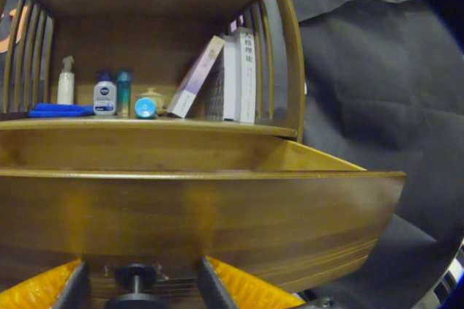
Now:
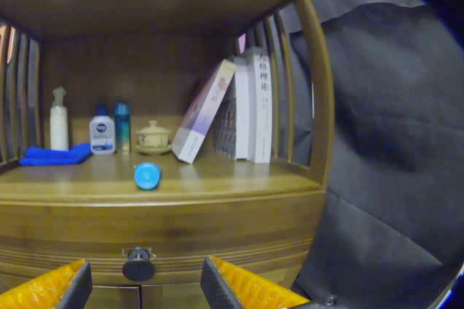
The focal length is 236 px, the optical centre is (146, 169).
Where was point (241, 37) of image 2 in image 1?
[233, 22]
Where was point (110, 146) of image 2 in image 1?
[111, 107]
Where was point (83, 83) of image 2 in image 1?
[91, 55]
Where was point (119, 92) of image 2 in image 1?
[122, 63]
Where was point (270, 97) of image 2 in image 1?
[254, 68]
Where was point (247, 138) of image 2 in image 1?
[234, 101]
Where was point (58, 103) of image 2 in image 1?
[66, 70]
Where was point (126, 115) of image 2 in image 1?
[127, 82]
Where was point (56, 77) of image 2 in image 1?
[67, 49]
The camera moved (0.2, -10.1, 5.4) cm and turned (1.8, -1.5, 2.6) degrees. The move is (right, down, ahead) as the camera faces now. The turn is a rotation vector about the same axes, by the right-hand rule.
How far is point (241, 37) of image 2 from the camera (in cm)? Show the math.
Match in image 1: (233, 22)
Lens distortion: too large to triangulate
Depth: about 51.4 cm
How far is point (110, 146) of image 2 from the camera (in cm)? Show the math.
Match in image 1: (111, 107)
Lens distortion: too large to triangulate
Depth: about 56.3 cm
